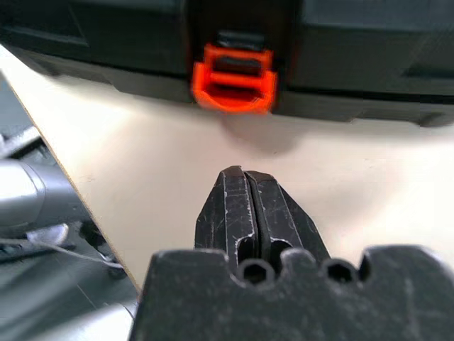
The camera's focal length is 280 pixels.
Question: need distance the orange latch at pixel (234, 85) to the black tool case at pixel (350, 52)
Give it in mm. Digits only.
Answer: 40

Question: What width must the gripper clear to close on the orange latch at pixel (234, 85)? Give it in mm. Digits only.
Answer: 30

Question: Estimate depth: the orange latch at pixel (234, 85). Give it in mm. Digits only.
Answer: 105

